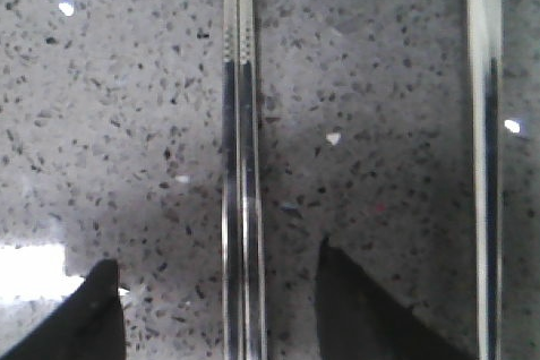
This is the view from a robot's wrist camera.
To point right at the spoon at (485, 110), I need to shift 0.067 metres right and 0.028 metres up.
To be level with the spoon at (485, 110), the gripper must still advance 0.040 metres.
